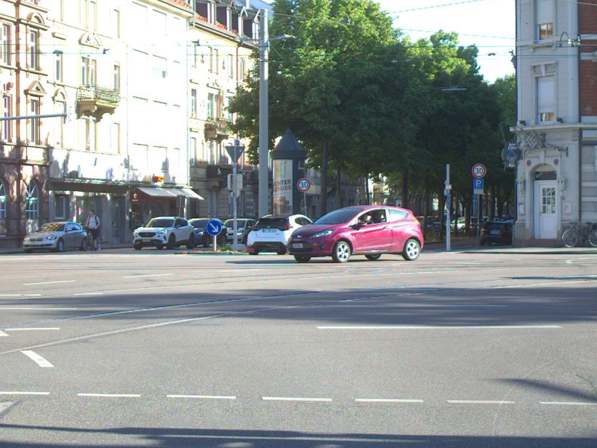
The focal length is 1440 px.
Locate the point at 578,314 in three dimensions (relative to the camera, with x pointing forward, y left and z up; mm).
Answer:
(19205, -3710, -1193)

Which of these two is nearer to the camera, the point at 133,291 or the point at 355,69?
the point at 133,291

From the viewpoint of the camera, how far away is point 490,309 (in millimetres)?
19999

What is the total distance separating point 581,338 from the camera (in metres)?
16.0

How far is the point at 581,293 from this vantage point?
23.2 m

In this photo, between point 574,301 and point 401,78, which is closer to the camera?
point 574,301

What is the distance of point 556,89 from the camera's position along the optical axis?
5926 cm

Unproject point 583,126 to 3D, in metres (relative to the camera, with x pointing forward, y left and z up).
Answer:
(57.69, -11.36, 3.86)

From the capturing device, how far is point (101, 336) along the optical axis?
15334mm

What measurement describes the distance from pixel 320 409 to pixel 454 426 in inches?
42.9

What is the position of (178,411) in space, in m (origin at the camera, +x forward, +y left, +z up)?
(10.20, 0.85, -1.32)

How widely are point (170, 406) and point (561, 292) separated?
1400cm

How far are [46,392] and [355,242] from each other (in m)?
26.0

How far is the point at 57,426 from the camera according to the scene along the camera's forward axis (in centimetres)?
940

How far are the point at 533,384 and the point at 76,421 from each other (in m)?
4.26

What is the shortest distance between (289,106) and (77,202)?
16271 millimetres

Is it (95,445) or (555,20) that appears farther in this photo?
(555,20)

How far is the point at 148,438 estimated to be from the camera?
8958 millimetres

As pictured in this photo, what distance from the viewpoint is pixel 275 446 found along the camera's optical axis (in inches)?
350

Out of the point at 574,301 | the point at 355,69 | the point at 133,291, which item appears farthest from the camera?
the point at 355,69

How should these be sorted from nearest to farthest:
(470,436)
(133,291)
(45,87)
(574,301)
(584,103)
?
(470,436)
(574,301)
(133,291)
(584,103)
(45,87)

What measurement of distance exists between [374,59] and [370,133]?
352cm

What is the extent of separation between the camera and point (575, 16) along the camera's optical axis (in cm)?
5819
